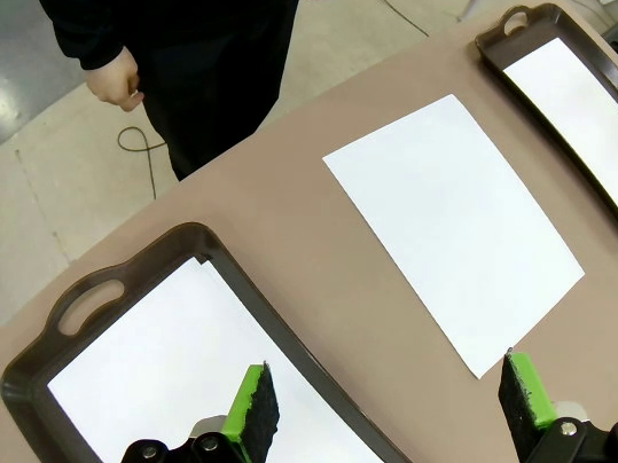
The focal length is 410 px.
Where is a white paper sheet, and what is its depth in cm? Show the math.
Pixel: (439, 195)
Endpoints: (391, 125), (531, 327)
Apparent size = √((531 − 391)² + (327 − 125)²) = 246 px
Actual size ≈ 29.2 cm
Distance from the camera = focal length × actual size ÷ apparent size = 410 × 29.2 ÷ 246 = 48.7 cm
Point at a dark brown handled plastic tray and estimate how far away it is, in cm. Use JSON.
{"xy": [60, 446], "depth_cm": 28.7}
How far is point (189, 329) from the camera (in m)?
0.361
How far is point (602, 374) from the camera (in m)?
0.462
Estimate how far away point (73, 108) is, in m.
1.273
